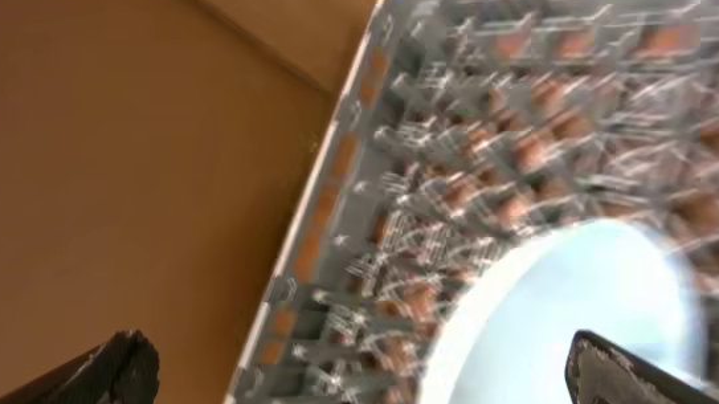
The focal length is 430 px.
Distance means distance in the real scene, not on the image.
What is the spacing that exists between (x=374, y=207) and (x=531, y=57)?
209 mm

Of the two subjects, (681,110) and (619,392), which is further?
(681,110)

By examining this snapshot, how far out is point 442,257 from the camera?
1.292ft

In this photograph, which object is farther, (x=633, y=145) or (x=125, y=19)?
(x=125, y=19)

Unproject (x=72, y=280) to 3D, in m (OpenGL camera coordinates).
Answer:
(-0.284, -0.077, -0.424)

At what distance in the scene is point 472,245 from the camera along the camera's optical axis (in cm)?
38.0

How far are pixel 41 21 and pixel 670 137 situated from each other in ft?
1.780

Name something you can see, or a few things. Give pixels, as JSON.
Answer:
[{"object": "round pale-blue dish", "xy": [574, 319]}]

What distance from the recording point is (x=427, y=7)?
42.6 cm

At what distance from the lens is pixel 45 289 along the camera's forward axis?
1.344 feet

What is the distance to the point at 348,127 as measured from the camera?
1.455 ft

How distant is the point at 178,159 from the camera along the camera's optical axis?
48.7 centimetres

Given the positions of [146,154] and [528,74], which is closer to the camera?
[528,74]

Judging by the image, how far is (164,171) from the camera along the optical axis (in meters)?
0.478

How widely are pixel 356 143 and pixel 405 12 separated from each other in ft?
0.473

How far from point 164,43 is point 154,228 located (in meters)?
0.205

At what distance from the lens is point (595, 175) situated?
33.0 centimetres

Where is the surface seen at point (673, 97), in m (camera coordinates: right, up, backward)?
(0.231, 0.077, -0.311)
